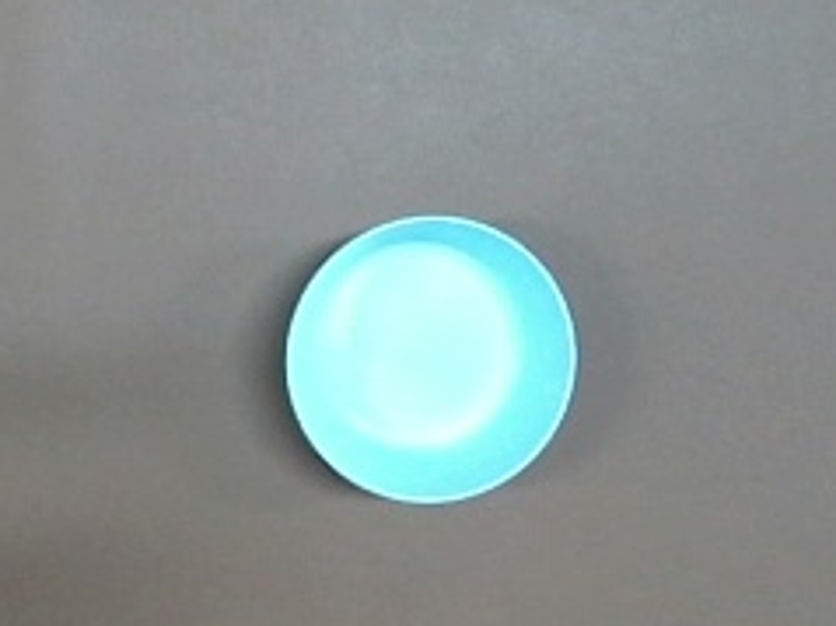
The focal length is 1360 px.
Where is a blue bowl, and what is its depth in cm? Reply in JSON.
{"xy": [431, 340], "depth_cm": 59.8}
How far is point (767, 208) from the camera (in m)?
0.595
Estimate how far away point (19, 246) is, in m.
0.596
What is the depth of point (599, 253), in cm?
59.7
